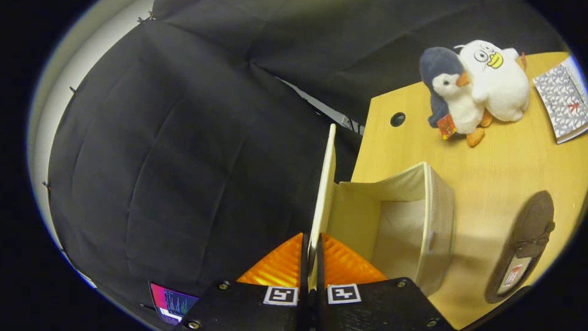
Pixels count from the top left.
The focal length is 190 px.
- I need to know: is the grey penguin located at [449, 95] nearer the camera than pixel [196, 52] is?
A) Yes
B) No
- A) Yes
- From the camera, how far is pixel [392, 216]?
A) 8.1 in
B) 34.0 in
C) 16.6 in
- C) 16.6 in
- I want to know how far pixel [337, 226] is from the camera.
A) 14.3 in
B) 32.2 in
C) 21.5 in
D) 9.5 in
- A) 14.3 in
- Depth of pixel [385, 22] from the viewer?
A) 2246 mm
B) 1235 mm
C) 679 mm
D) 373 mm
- D) 373 mm
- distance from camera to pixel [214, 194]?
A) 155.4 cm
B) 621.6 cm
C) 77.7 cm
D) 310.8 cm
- C) 77.7 cm
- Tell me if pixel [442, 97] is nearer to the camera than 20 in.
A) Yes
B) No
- A) Yes
